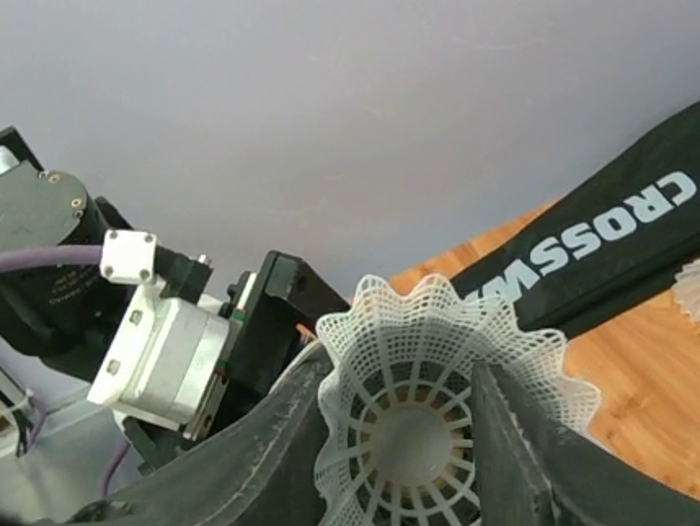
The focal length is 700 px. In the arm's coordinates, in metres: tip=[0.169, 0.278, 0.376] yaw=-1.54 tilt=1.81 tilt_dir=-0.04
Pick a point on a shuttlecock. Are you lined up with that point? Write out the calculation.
Shuttlecock: pixel (418, 461)
Spot straight below the gripper: (381, 378)
Gap right in the picture ≈ 0.004 m
Gap up in the picture ≈ -0.011 m
Picture right, in the arm's axes = (cos(yaw), sin(yaw)) = (cos(-1.54), sin(-1.54)) = (0.031, -1.000)
Picture up, in the arm's axes = (-sin(yaw), cos(yaw)) = (1.000, 0.031)
Move = gap right × picture right + gap up × picture up = 0.004 × (0.031, -1.000) + (-0.011) × (1.000, 0.031) = (-0.011, -0.004) m
Target = tip + move = (0.169, 0.278) + (-0.011, -0.004) = (0.158, 0.274) m
Length of the move = √((-0.011)² + (-0.004)²) = 0.012 m
Lined up (within 0.02 m)? 0.012 < 0.02, so yes
